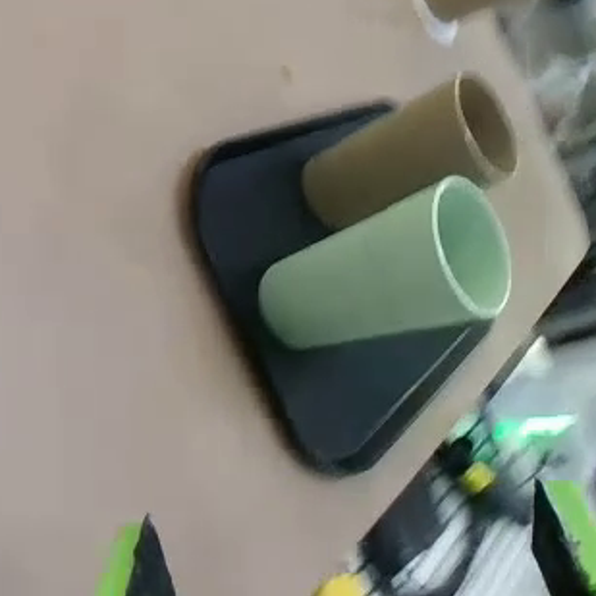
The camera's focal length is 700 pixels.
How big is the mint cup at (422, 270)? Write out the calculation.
Physical size ≈ 16.9 cm
Endpoints: (279, 337), (504, 232)
Size in the image = √((504 − 279)² + (337 − 232)²) = 248 px
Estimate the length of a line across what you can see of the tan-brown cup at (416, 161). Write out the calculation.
Physical size ≈ 16.5 cm
Endpoints: (314, 215), (504, 115)
Size in the image = √((504 − 314)² + (215 − 115)²) = 215 px
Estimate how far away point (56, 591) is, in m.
0.304
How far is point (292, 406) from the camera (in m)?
0.480
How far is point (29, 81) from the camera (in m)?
0.366
